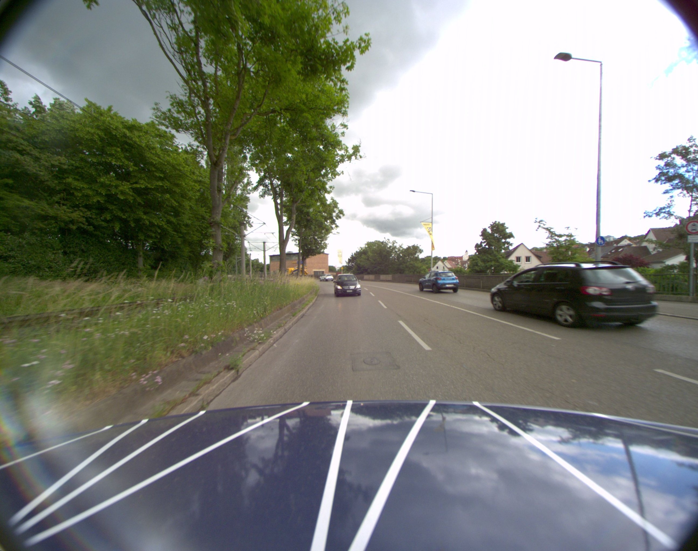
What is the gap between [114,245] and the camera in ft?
62.3

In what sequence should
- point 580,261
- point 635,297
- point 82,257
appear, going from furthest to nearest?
1. point 580,261
2. point 82,257
3. point 635,297

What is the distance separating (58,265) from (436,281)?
23944 millimetres

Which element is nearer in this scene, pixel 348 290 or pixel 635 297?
pixel 635 297

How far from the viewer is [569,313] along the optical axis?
5737 mm

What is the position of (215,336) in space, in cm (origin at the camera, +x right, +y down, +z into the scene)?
(-237, 103, 431)

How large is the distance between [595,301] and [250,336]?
7.48 metres

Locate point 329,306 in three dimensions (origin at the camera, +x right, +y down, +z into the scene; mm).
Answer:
(-1094, 1488, 12874)

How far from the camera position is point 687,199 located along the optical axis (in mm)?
12802

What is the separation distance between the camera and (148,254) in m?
22.1

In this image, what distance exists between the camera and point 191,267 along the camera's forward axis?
31.5 metres

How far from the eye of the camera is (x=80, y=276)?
1694 cm

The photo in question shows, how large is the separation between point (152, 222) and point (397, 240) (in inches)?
1599

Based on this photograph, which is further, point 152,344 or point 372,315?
point 372,315

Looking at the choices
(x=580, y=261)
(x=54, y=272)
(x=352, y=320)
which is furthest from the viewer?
(x=580, y=261)

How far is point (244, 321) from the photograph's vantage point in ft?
17.7

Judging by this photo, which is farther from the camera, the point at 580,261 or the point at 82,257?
the point at 580,261

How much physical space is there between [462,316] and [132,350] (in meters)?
8.62

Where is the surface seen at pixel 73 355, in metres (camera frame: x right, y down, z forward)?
(-3.39, 0.94, 3.00)

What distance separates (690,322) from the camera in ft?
13.8

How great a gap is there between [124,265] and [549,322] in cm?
2785

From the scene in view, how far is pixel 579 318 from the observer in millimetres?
5601

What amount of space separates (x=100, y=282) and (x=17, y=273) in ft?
15.3
